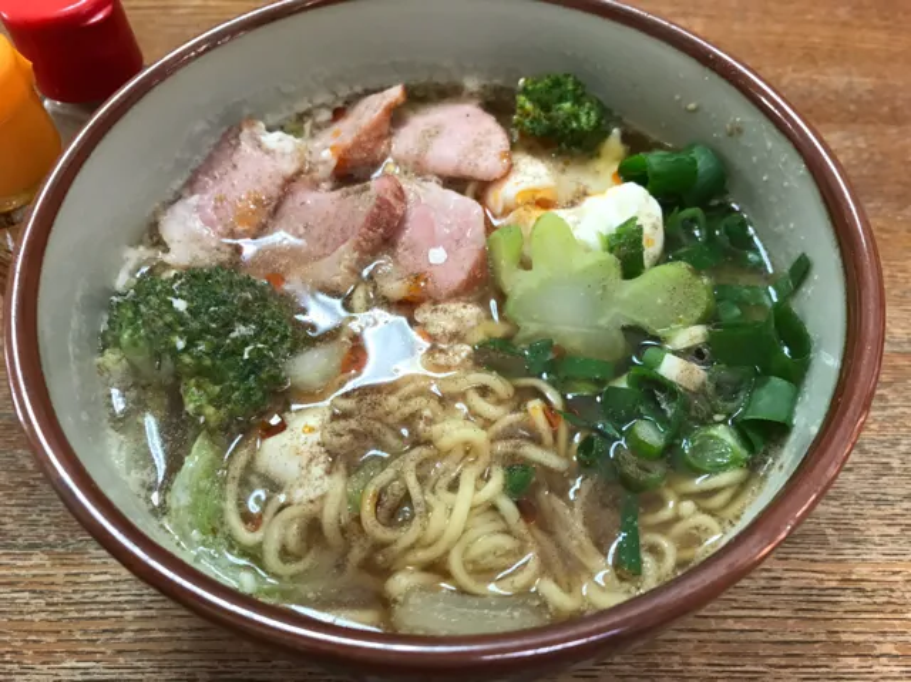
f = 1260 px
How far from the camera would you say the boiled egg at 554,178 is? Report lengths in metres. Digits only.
0.326
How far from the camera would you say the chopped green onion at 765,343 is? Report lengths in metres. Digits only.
0.290
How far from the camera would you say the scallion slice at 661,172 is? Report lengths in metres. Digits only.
0.316
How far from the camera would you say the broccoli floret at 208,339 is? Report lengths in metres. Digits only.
0.288
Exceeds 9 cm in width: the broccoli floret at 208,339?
No.
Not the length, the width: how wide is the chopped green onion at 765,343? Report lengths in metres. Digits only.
0.016
